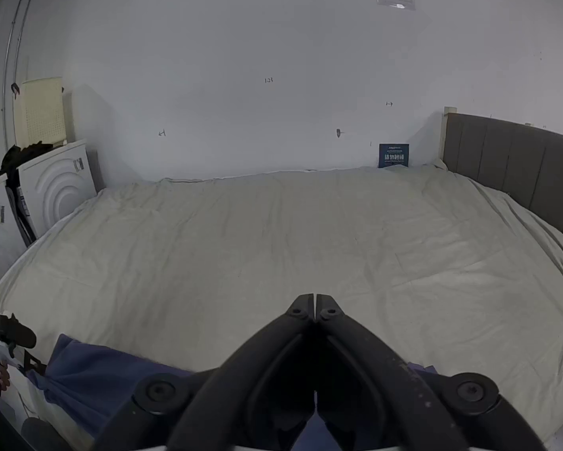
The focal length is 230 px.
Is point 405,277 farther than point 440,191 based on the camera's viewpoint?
No

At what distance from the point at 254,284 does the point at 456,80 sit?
1.392 meters

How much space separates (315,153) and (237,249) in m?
0.754

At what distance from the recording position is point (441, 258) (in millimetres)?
401

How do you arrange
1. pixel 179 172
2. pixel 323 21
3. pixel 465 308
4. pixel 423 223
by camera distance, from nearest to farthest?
pixel 465 308 → pixel 423 223 → pixel 323 21 → pixel 179 172

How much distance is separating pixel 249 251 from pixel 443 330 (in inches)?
16.59

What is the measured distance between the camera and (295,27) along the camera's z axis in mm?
788

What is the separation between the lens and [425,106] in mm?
902

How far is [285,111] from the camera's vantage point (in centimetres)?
100.4

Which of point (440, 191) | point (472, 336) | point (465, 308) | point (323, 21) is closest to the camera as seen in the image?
point (472, 336)

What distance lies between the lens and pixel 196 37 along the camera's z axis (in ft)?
2.735

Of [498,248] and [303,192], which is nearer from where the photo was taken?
[498,248]

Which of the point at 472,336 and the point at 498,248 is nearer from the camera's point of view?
the point at 472,336

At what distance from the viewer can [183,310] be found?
37.7cm

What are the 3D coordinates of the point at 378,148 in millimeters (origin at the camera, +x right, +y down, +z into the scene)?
(500, -401, 1046)

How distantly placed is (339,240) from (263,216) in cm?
25.0

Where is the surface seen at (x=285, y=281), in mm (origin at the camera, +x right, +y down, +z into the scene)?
(6, 107, 428)

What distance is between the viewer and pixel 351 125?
3.300 ft

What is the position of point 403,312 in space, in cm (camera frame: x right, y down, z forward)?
(19.5, 15.1, 32.1)

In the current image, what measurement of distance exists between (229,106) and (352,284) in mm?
1012

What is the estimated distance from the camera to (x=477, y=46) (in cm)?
64.5

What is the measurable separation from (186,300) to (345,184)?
26.99 inches

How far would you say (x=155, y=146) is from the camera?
44.74 inches
